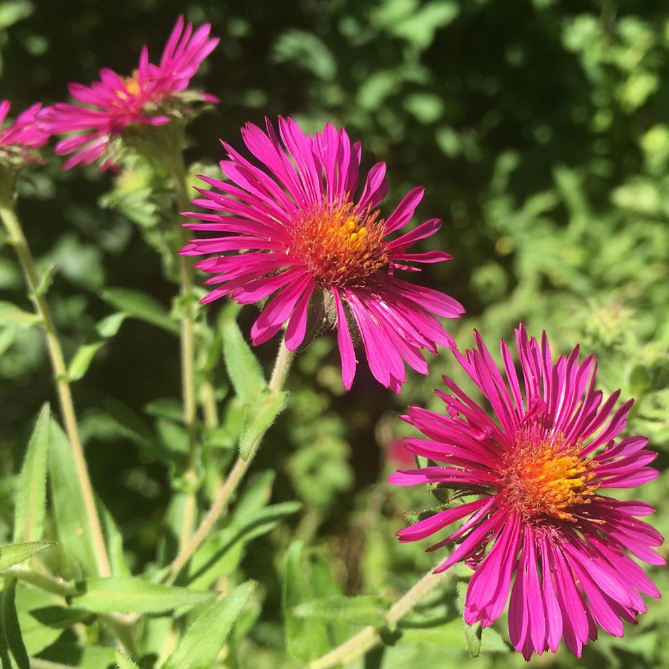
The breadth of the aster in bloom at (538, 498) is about 4 centimeters.
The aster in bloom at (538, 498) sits 12 centimeters from the camera.
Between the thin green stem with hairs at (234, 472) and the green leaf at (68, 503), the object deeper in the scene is the green leaf.
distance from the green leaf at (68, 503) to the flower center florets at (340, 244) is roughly 6 centimeters
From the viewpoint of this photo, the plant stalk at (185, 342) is 15 centimeters away.
